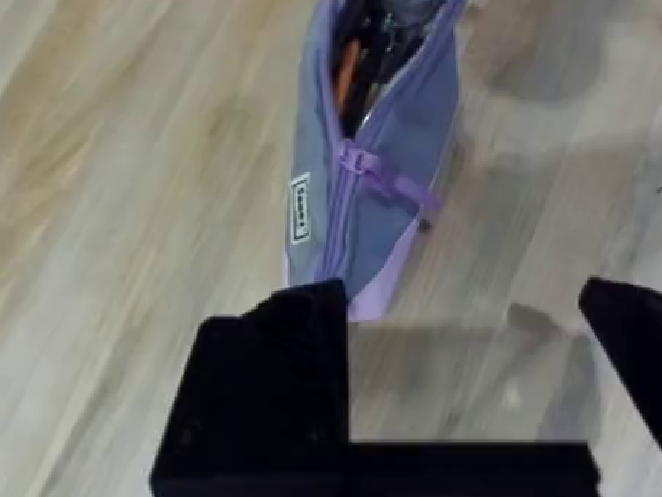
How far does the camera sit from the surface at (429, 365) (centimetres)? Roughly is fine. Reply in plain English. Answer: It's about 34 cm away.
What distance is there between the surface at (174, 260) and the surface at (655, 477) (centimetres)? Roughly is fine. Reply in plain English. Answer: 34 cm or so.
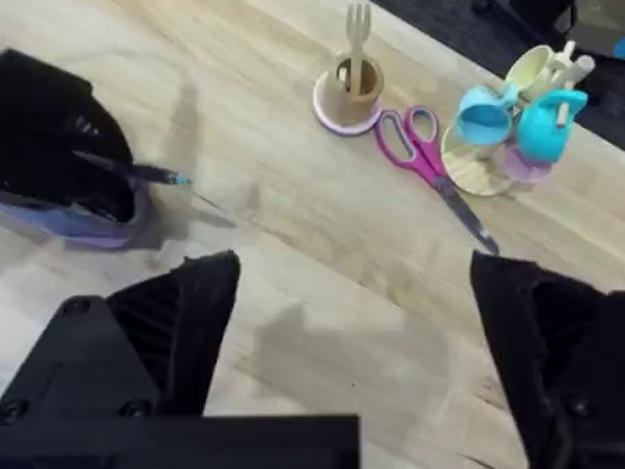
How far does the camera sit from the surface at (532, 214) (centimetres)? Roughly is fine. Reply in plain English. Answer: It's about 59 cm away.
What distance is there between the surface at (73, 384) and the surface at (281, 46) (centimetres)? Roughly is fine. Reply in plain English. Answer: 54 cm or so.
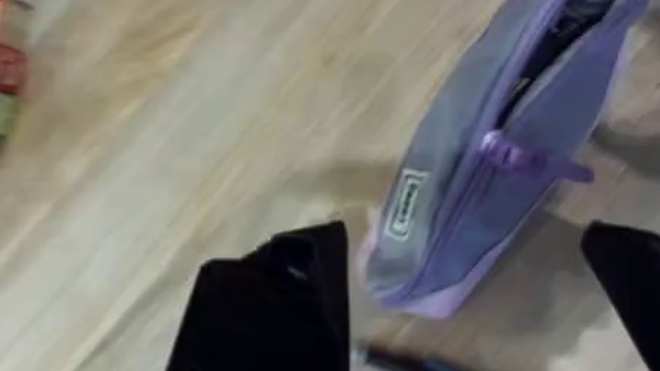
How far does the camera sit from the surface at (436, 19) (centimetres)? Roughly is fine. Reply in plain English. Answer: It's about 35 cm away.
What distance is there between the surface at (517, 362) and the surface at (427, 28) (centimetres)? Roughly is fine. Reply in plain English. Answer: 22 cm or so.
